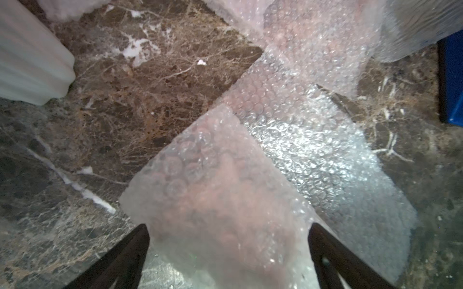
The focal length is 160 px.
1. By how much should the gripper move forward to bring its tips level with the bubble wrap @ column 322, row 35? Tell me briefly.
0.175 meters more.
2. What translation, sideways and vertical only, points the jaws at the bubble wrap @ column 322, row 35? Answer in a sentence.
Shift 0.120 meters to the right and 0.106 meters up.
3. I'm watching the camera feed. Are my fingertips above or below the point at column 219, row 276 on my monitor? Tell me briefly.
The fingertips appear above the point at column 219, row 276 in the photo.
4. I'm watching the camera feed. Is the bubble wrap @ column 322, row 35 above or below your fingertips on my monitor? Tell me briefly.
The bubble wrap @ column 322, row 35 appears above the fingertips in the photo.
